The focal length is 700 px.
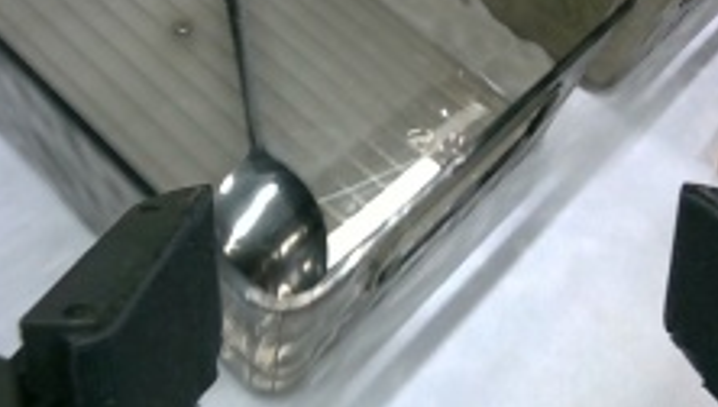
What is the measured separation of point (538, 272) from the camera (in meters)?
0.24

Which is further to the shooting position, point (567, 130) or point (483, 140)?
point (567, 130)

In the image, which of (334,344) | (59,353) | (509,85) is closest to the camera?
(59,353)

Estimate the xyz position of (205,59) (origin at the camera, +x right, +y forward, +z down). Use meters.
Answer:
(-0.058, 0.268, -0.055)

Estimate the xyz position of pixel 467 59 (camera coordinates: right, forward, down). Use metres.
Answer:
(0.045, 0.284, -0.059)

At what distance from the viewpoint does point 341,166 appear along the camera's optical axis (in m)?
0.25

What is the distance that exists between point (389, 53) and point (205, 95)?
0.08 meters

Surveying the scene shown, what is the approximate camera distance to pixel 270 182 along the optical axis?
0.24 m

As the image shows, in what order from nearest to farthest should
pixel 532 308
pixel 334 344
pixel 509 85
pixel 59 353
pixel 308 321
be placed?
pixel 59 353 → pixel 308 321 → pixel 334 344 → pixel 532 308 → pixel 509 85

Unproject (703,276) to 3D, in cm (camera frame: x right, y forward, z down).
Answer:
(4.5, 8.9, 0.9)

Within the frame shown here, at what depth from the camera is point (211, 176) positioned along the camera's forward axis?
9.57 inches

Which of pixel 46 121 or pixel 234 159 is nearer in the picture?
pixel 46 121

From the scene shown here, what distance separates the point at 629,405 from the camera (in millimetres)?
224

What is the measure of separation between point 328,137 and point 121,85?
77mm

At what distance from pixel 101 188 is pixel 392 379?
0.10 metres

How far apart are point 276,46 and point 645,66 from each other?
6.33 inches

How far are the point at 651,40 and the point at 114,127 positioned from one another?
20.9cm

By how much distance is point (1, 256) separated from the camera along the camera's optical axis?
22.2 centimetres

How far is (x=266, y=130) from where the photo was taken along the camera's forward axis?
25.5 centimetres

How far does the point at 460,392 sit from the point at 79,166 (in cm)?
13.0

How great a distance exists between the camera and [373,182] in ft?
0.82

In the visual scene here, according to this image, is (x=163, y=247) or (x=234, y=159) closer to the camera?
(x=163, y=247)

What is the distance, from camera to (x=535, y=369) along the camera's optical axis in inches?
8.91
